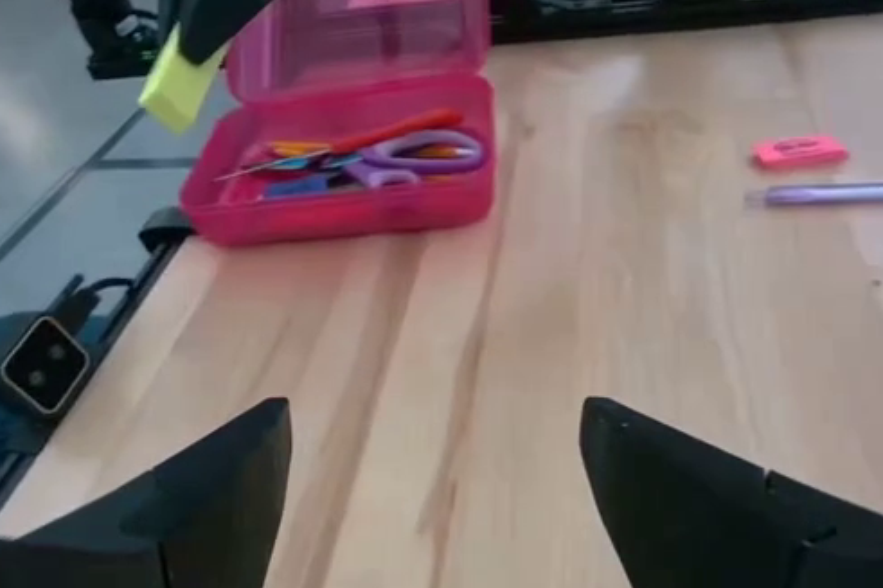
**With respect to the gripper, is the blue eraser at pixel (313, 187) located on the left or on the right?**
left

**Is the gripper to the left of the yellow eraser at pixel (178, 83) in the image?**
no

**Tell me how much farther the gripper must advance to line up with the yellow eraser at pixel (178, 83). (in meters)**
0.14 m

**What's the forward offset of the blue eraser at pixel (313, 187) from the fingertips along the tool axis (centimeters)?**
32 cm

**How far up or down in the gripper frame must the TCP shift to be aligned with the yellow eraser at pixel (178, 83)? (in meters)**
up: 0.06 m

